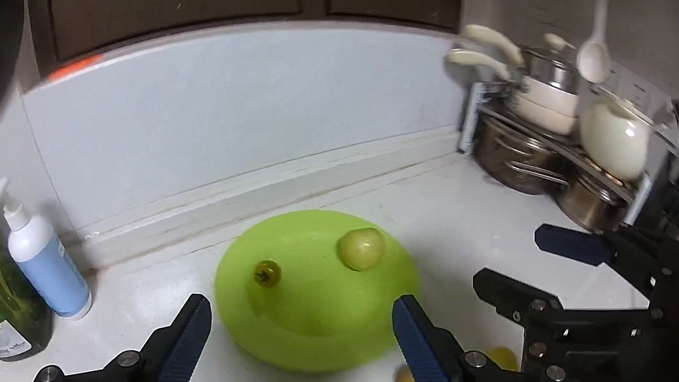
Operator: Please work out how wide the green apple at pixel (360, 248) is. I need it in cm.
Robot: Approximately 5.4 cm
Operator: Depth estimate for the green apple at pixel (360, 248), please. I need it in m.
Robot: Approximately 0.322 m
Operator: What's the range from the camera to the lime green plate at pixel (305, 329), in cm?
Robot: Approximately 28.5 cm
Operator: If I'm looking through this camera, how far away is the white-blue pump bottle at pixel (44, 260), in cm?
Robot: Approximately 22.1 cm
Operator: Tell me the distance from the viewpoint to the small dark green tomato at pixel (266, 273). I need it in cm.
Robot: Approximately 31.4 cm
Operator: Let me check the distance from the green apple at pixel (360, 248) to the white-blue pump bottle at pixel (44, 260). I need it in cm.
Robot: Approximately 33.8 cm
